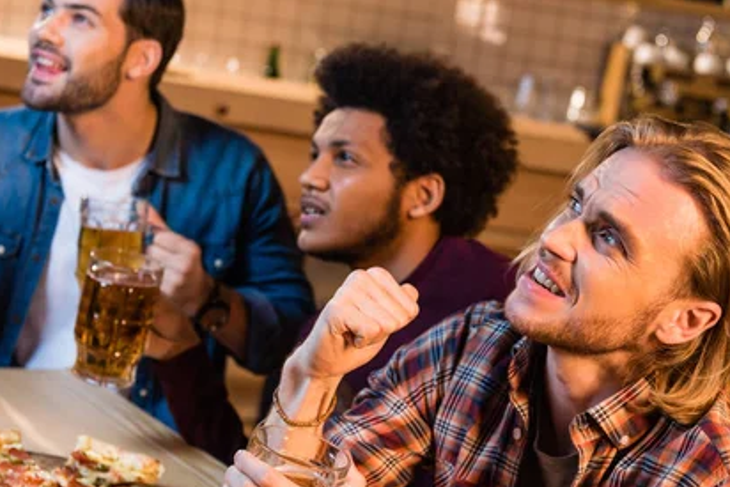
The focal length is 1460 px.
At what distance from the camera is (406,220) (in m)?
2.74

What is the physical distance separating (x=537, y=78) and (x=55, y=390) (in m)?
3.69

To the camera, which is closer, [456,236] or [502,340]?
[502,340]

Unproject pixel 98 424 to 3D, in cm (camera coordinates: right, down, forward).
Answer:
(-39, 27, 215)

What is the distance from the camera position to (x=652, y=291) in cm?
181

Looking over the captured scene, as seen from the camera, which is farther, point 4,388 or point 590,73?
point 590,73

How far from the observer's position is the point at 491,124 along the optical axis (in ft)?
9.48

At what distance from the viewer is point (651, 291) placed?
5.92 feet

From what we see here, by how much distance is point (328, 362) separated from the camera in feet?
5.83

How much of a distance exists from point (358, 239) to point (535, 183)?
2104mm

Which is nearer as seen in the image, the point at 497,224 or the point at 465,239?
the point at 465,239

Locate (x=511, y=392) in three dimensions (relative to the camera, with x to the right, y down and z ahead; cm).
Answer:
(19, 19, 188)

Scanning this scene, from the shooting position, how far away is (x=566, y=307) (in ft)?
5.92

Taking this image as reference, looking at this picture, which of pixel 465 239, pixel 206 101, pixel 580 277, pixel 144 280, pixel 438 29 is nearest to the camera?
pixel 580 277

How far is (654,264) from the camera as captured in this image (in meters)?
1.80

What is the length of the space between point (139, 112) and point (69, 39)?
0.20 metres

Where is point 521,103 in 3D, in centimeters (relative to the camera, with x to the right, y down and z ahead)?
(60, -53, 554)

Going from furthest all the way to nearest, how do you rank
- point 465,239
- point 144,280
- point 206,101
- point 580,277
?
1. point 206,101
2. point 465,239
3. point 144,280
4. point 580,277

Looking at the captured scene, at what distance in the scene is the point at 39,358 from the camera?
2.87 m

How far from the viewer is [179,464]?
2.04 m

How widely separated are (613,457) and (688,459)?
0.41 ft

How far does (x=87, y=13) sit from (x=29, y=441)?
4.04ft

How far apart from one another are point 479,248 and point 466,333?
57 cm
